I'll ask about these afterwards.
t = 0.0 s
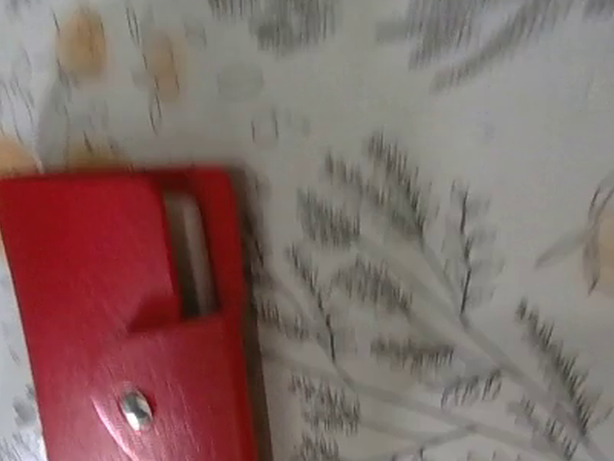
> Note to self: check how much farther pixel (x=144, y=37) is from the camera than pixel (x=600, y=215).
Roughly 1.6 inches.
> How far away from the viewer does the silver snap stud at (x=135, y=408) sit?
It's 5.5 inches away.
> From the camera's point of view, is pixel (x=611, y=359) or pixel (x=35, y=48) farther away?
Pixel (x=35, y=48) is the more distant one.
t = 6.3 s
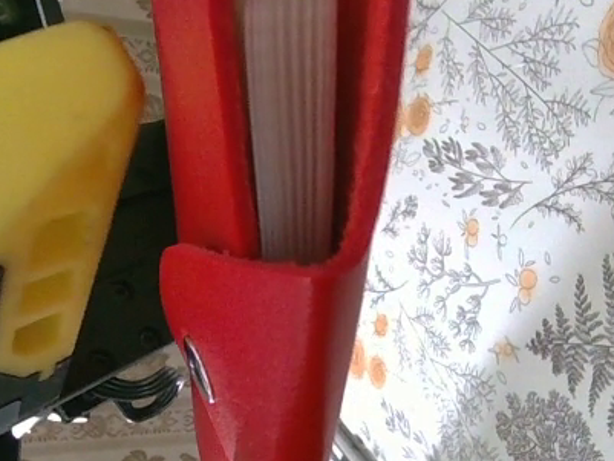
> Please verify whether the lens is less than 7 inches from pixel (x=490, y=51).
no
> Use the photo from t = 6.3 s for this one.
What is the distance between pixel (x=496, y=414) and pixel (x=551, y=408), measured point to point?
They're about 1.8 inches apart.
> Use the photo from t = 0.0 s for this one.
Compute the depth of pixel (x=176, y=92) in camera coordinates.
I'd say 5.3 inches.
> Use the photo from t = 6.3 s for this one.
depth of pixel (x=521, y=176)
That's 13.5 inches.
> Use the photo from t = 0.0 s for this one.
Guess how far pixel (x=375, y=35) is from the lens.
It's 4.3 inches away.
